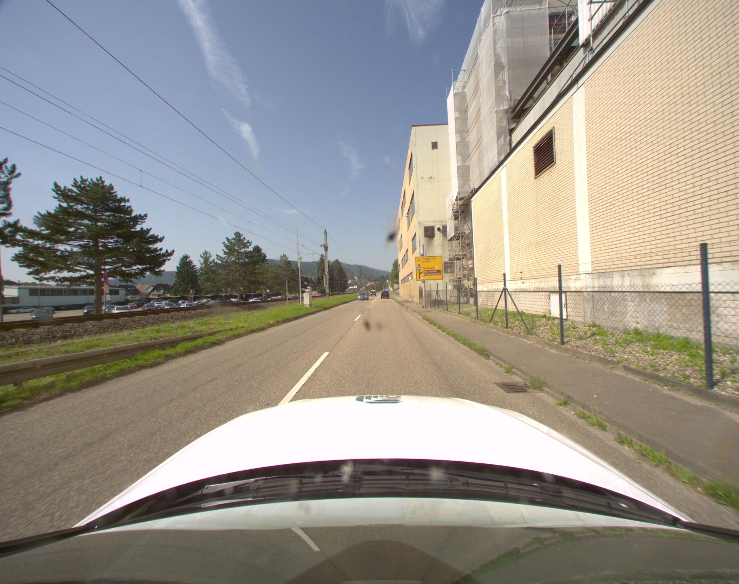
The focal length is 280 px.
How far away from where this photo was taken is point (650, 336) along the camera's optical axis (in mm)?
5782

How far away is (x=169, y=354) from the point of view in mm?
6912

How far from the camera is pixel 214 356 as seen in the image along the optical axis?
732cm

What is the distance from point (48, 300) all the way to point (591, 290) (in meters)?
119

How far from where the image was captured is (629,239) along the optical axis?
6.50 meters

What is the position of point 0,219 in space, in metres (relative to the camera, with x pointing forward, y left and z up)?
(15.60, 21.11, 3.96)

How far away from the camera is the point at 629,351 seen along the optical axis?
213 inches

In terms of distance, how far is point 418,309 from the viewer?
2235 cm

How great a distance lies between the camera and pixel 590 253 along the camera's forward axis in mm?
7761

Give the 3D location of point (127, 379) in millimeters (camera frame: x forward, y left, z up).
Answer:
(5333, 4776, -1697)

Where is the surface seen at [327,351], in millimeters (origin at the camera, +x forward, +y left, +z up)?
(7459, 1271, -1626)

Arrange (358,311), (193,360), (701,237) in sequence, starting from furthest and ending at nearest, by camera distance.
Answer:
(358,311) > (193,360) > (701,237)

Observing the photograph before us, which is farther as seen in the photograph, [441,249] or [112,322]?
[441,249]

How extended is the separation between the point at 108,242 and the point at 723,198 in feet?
114

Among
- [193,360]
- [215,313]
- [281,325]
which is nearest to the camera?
[193,360]

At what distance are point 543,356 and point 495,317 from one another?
577 cm

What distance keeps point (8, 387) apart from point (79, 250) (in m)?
31.2

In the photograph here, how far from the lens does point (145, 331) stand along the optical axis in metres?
9.57

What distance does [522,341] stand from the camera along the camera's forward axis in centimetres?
762

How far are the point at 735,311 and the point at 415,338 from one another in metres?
6.60

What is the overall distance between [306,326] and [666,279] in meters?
12.2

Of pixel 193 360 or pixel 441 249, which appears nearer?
pixel 193 360

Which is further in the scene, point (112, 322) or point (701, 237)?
point (112, 322)
